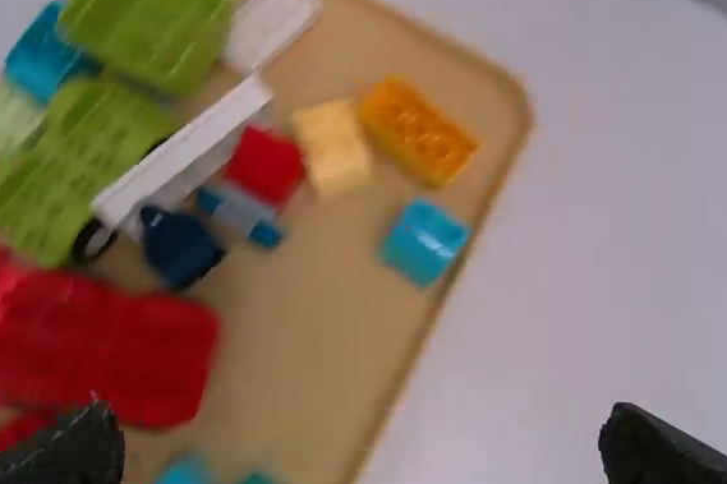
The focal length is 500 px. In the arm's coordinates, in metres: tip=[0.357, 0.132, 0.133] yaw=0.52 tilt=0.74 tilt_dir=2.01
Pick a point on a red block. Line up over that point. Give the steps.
Red block: pixel (265, 166)
Going straight down, the gripper lands at: (334, 409)
Error right in the image: about -0.037 m
Error up in the image: about 0.117 m
Image right, in the arm's axes = (cos(yaw), sin(yaw)) = (cos(0.52), sin(0.52)) = (0.868, 0.497)
Image up, in the arm's axes = (-sin(yaw), cos(yaw)) = (-0.497, 0.868)
Move = error right * image right + error up * image up = -0.037 * (0.868, 0.497) + 0.117 * (-0.497, 0.868) = (-0.090, 0.083) m
Goal = tip + move = (0.357, 0.132) + (-0.090, 0.083) = (0.267, 0.215) m
Length of the move = sqrt((-0.090)^2 + 0.083^2) = 0.122 m
Lined up already (within 0.02 m)? 0.122 >= 0.02, so no
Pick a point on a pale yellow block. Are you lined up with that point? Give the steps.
Pale yellow block: pixel (327, 128)
Going straight down, the gripper lands at: (334, 409)
Error right in the image: about -0.005 m
Error up in the image: about 0.141 m
Image right, in the arm's axes = (cos(yaw), sin(yaw)) = (cos(0.52), sin(0.52)) = (0.868, 0.497)
Image up, in the arm's axes = (-sin(yaw), cos(yaw)) = (-0.497, 0.868)
Move = error right * image right + error up * image up = -0.005 * (0.868, 0.497) + 0.141 * (-0.497, 0.868) = (-0.074, 0.120) m
Goal = tip + move = (0.357, 0.132) + (-0.074, 0.120) = (0.283, 0.252) m
Length of the move = sqrt((-0.074)^2 + 0.120^2) = 0.141 m
Lined up (within 0.02 m)? 0.141 >= 0.02, so no
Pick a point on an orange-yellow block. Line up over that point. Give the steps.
Orange-yellow block: pixel (408, 125)
Going straight down, the gripper lands at: (334, 409)
Error right in the image: about 0.037 m
Error up in the image: about 0.146 m
Image right, in the arm's axes = (cos(yaw), sin(yaw)) = (cos(0.52), sin(0.52)) = (0.868, 0.497)
Image up, in the arm's axes = (-sin(yaw), cos(yaw)) = (-0.497, 0.868)
Move = error right * image right + error up * image up = 0.037 * (0.868, 0.497) + 0.146 * (-0.497, 0.868) = (-0.040, 0.145) m
Goal = tip + move = (0.357, 0.132) + (-0.040, 0.145) = (0.317, 0.277) m
Length of the move = sqrt((-0.040)^2 + 0.145^2) = 0.150 m
Lined up already (within 0.02 m)? 0.150 >= 0.02, so no
